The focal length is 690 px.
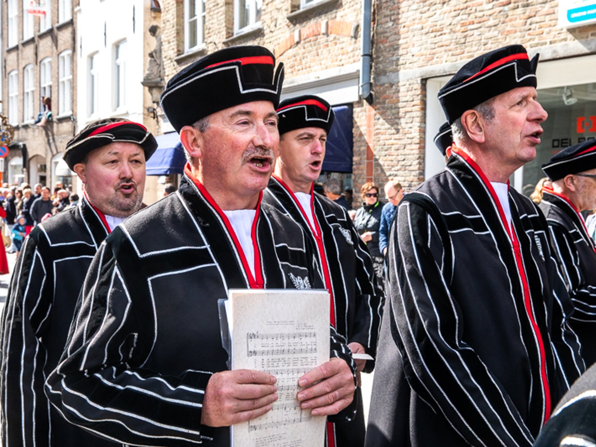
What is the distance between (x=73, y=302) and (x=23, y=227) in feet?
47.6

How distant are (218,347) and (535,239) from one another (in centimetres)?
130

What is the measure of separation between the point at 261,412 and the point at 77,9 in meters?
23.4

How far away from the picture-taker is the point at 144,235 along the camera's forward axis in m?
1.75

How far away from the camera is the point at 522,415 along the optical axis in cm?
216

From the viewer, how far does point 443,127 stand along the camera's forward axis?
11.7 feet

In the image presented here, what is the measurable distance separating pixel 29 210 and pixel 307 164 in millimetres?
13519

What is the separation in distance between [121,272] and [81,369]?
0.25 m

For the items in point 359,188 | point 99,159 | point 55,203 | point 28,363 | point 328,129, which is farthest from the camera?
point 55,203

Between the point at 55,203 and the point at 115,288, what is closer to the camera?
the point at 115,288

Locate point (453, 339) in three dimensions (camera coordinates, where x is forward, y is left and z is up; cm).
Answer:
(210, -48, -36)

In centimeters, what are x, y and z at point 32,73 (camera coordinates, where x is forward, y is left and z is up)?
(2685, 1039, 588)

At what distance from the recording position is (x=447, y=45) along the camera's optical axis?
968 cm

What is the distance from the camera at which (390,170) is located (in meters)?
10.8

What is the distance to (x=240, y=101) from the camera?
186cm

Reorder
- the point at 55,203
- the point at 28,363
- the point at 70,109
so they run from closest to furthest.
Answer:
the point at 28,363
the point at 55,203
the point at 70,109

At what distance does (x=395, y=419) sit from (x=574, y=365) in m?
0.65

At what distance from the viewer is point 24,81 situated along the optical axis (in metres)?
27.6

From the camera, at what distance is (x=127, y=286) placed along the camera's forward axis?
168cm

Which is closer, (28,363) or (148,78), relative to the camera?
(28,363)

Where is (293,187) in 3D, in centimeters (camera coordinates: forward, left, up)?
(367, 3, 19)

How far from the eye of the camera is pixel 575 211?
375cm

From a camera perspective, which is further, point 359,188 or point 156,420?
point 359,188
